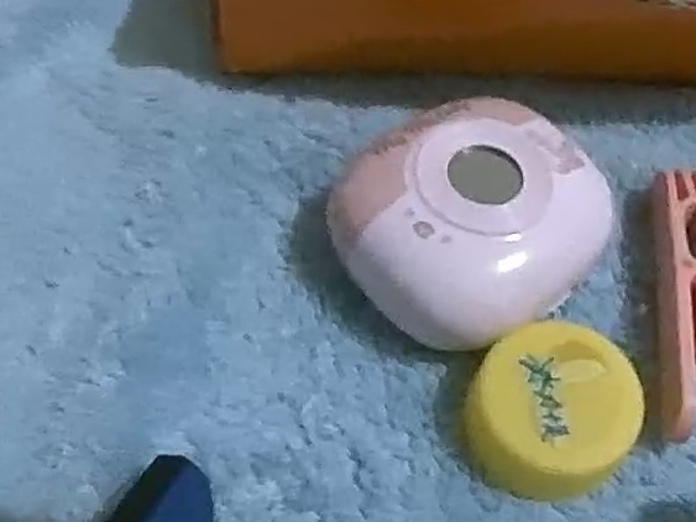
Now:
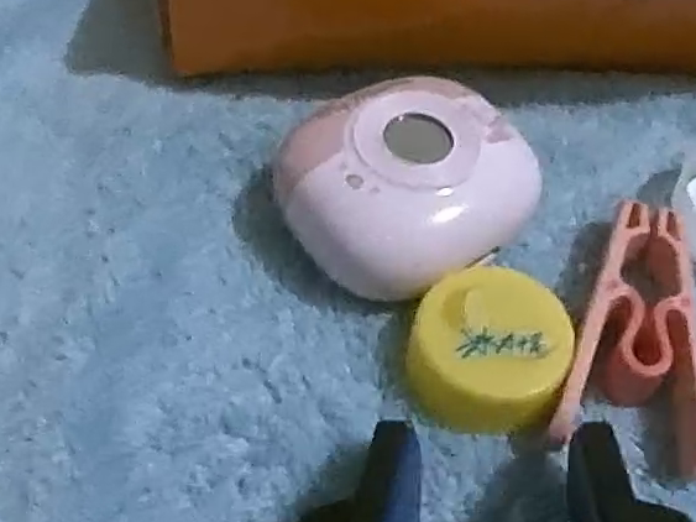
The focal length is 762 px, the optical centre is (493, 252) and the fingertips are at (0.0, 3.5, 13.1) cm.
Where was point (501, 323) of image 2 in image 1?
[569, 387]
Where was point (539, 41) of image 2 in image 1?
[615, 53]
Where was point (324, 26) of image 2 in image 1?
[384, 30]
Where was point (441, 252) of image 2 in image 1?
[508, 303]
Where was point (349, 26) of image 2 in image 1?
[411, 31]
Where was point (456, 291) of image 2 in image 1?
[524, 351]
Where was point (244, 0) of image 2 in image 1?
[297, 1]
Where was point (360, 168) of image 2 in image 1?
[426, 213]
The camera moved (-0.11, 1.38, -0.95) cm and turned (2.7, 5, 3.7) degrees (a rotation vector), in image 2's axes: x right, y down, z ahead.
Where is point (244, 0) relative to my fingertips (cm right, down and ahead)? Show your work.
Match in image 1: (297, 1)
Lens distortion: too large to triangulate
Depth: about 15.7 cm
Right of the camera: about -5.6 cm
Down from the camera: about -5.6 cm
Offset = (right, down, depth) - fingertips = (-5.6, -5.6, 15.7) - (0.0, 3.5, 13.1) = (-5.6, -9.1, 2.6) cm
Between the fingers? no
